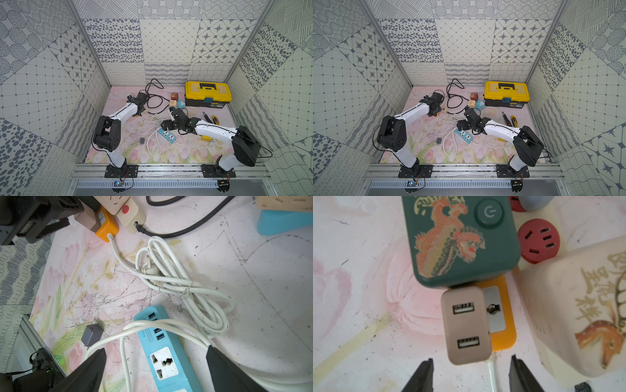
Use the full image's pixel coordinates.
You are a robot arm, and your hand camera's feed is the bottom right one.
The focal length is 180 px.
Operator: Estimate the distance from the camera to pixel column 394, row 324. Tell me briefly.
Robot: Close to 7.2 inches.
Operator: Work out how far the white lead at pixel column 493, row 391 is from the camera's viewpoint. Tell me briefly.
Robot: Around 7.2 inches.
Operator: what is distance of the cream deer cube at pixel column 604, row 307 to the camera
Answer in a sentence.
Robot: I'd say 3.5 inches.
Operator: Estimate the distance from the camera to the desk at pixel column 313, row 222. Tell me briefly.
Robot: Looks like 7.2 inches.
